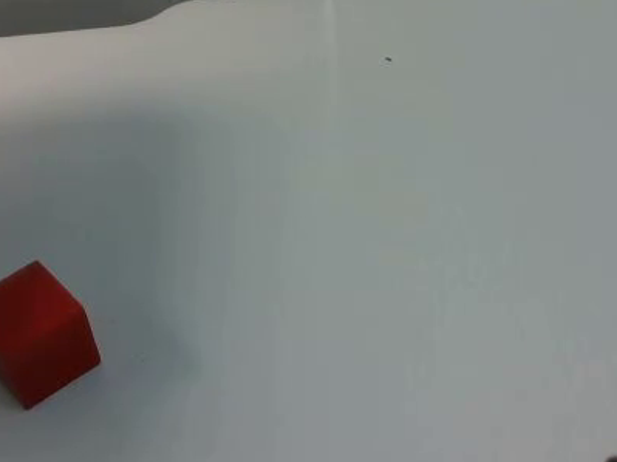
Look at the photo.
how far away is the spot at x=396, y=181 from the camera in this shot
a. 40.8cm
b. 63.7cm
b
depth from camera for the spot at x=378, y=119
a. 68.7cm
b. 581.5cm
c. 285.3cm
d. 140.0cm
a
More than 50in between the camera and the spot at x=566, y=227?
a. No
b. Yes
a
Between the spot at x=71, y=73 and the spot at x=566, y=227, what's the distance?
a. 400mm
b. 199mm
a
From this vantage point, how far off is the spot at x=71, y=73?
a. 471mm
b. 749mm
b
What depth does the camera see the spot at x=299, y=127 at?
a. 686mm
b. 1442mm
a
